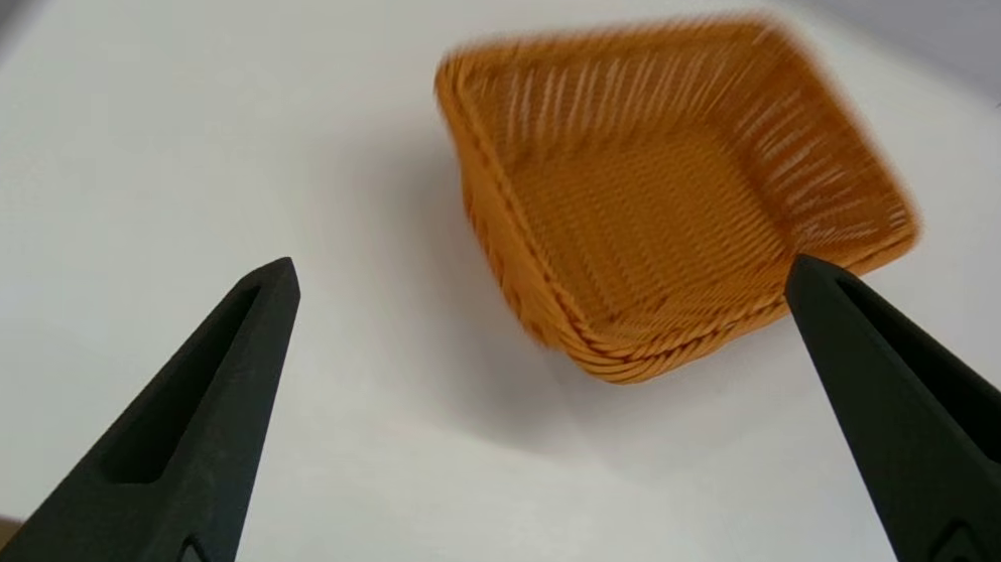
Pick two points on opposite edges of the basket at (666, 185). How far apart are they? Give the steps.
Physical span ~ 18.9 cm
Edge pixels: (598, 32), (749, 332)
Span in pixels = sqrt((749 - 598)**2 + (332 - 32)**2) = 336 px
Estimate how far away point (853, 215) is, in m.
0.429
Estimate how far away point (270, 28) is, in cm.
37.3
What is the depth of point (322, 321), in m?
0.330
